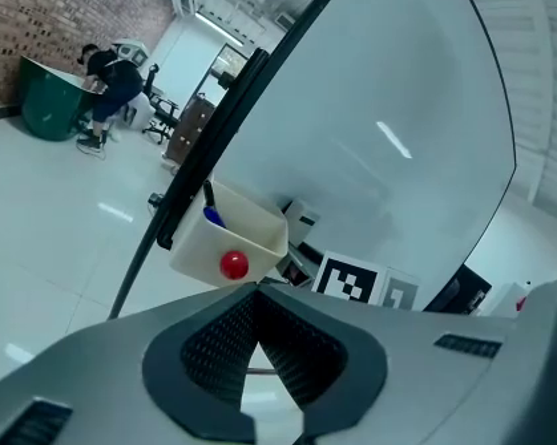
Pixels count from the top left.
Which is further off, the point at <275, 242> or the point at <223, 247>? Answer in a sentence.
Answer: The point at <275, 242> sits farther back.
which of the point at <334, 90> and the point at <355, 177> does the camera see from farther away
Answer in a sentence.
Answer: The point at <355, 177> is farther.
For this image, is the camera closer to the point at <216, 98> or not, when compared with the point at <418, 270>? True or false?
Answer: false
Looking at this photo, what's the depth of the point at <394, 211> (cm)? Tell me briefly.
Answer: 44.6cm from the camera.
